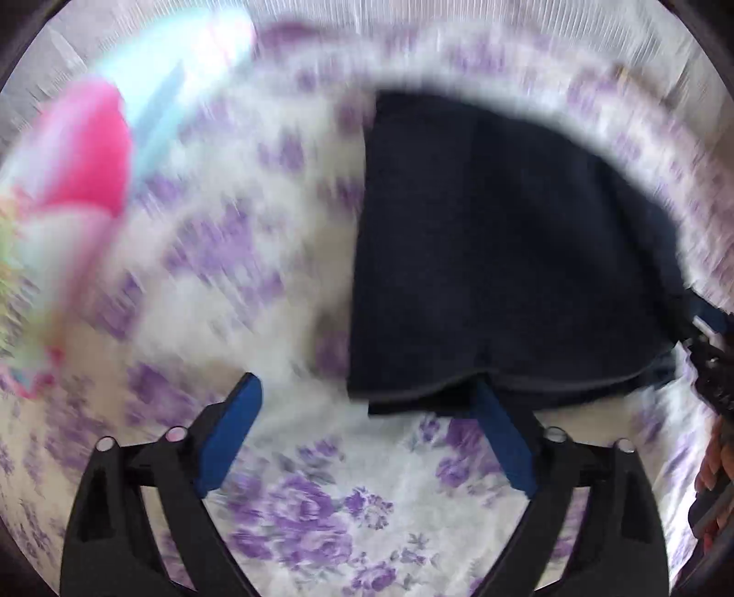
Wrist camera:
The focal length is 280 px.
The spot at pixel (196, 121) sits 192 mm from the camera.
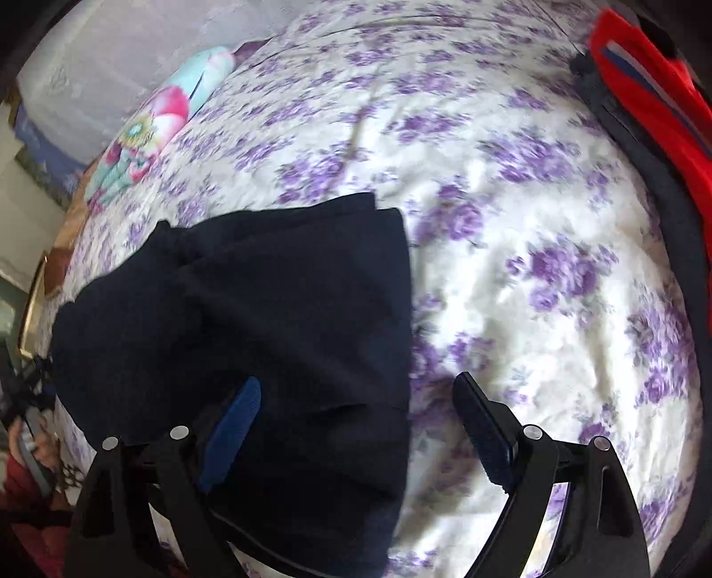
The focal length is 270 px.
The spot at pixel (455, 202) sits 143 mm from the camera.
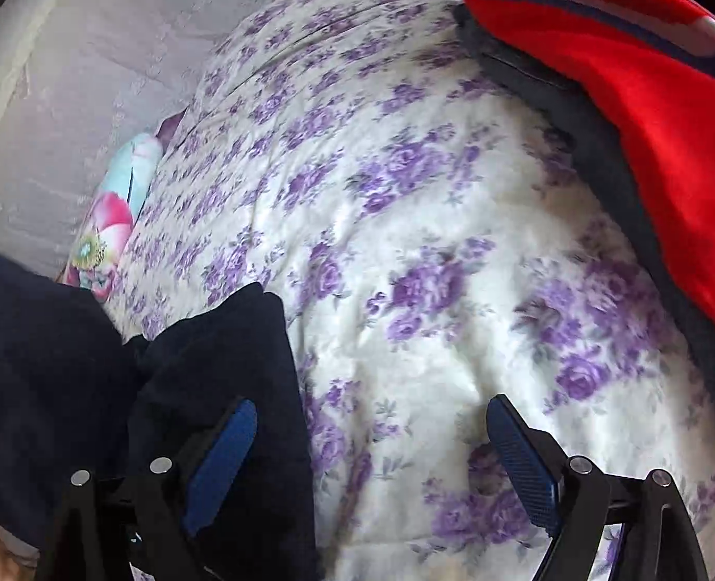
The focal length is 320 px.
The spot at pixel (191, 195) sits 420 mm from the camera.
